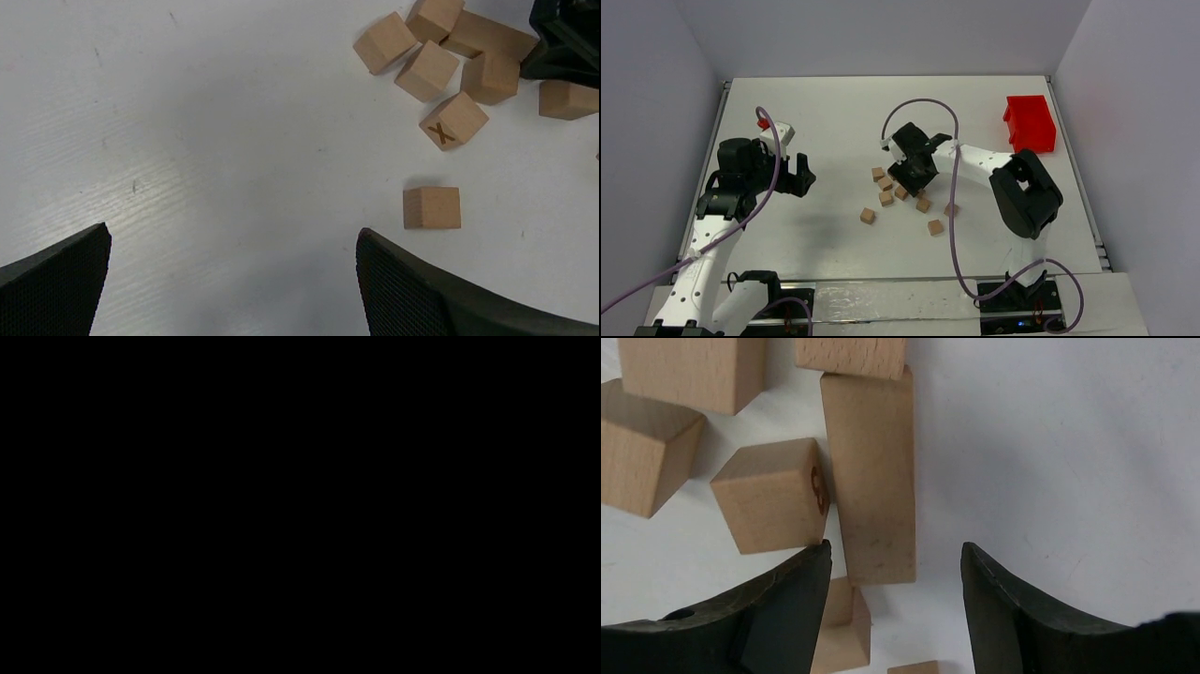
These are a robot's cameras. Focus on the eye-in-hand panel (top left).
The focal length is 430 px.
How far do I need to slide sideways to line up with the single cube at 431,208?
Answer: My estimate is 13.6cm right.
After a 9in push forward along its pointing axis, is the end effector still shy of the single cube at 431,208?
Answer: Nope
